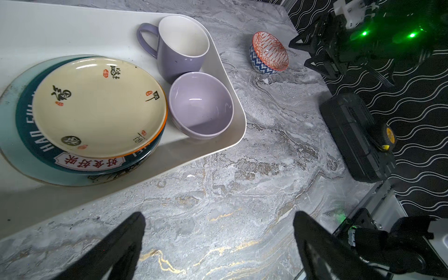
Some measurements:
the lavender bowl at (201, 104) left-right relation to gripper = Left
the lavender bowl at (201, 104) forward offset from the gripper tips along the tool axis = 9.5 inches
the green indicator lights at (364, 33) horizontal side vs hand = Right
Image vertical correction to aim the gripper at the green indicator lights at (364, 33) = Up
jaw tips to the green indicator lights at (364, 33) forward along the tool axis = 10.4 inches
